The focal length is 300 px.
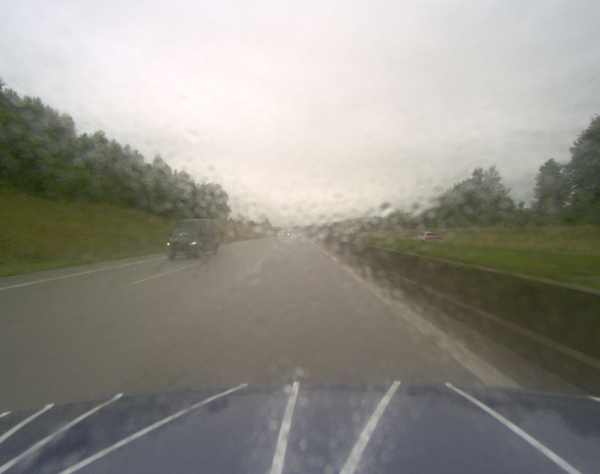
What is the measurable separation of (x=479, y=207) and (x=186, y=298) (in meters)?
72.5

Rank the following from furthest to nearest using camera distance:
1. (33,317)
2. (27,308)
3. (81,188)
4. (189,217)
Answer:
(189,217), (81,188), (27,308), (33,317)

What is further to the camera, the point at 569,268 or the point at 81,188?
the point at 81,188

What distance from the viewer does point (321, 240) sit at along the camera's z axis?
1465 inches

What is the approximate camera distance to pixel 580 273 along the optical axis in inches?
201

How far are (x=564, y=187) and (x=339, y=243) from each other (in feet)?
169

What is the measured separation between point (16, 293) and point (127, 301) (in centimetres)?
452

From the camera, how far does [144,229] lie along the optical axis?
3608cm

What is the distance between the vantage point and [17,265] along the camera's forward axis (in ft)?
51.8

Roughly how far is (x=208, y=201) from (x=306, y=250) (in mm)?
59639

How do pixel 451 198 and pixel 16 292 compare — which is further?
pixel 451 198

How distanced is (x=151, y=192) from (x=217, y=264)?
134 ft

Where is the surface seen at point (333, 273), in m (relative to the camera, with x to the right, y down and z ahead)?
(1.24, 1.38, 11.12)

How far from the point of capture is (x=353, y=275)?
10.7 meters

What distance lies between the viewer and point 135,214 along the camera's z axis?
42.7 metres

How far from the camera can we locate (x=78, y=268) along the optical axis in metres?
15.7

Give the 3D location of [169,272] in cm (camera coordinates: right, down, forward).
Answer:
(-573, 157, 1289)

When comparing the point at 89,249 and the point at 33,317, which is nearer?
the point at 33,317

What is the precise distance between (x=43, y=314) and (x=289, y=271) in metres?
7.58

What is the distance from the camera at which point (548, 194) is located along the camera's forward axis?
52551 millimetres

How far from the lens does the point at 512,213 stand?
56.1m

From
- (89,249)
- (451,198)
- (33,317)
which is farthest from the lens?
(451,198)

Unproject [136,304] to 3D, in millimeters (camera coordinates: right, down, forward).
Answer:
(-3990, 1638, 7150)
